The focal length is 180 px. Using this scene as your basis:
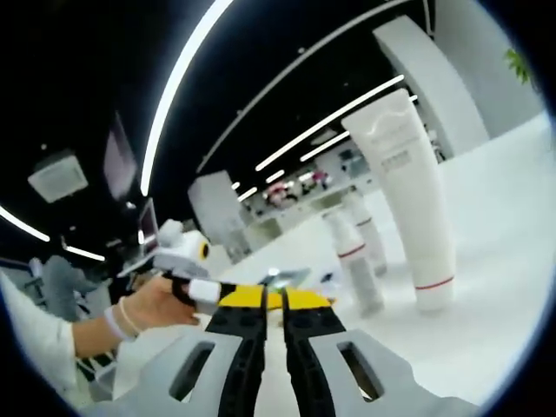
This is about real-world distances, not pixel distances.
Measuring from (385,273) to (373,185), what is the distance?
2177 mm

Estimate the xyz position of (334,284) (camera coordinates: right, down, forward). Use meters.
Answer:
(0.090, 0.116, 0.262)

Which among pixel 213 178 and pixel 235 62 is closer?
pixel 235 62

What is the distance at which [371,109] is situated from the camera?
109mm

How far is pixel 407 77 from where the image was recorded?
1.638m

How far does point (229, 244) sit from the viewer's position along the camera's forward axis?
14.117ft

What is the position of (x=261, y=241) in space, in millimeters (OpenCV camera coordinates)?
(-323, 668, 3925)

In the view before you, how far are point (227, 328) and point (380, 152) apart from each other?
0.140m

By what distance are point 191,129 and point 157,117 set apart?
1175 millimetres

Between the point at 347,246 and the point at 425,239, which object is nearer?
the point at 425,239

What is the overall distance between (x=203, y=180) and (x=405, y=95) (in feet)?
16.219

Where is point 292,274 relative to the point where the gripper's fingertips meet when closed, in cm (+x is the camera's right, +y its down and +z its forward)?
(2.2, 8.6, 25.7)

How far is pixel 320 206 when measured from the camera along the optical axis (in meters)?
2.842

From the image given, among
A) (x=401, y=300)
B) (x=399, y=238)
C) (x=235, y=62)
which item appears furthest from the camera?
(x=235, y=62)

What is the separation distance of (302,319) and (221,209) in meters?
4.664

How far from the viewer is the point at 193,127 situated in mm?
2928

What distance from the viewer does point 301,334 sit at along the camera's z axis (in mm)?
62

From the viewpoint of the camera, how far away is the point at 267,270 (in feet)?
1.633

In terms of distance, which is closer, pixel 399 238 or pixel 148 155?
pixel 399 238

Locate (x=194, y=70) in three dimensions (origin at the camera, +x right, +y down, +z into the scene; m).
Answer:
(-1.085, -1.826, 1.729)

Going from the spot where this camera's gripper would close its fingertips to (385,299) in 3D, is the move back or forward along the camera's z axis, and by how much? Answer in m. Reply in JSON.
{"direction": "forward", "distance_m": 0.039}

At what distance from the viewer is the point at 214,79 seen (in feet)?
6.705

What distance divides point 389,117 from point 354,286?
0.155m

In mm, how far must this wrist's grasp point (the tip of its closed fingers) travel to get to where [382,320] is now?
110

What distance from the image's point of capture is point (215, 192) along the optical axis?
4.583 metres

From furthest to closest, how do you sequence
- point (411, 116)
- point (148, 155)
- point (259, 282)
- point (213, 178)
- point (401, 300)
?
1. point (213, 178)
2. point (148, 155)
3. point (259, 282)
4. point (401, 300)
5. point (411, 116)

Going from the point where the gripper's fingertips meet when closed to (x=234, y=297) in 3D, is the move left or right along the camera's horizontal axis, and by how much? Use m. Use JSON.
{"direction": "left", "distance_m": 0.034}
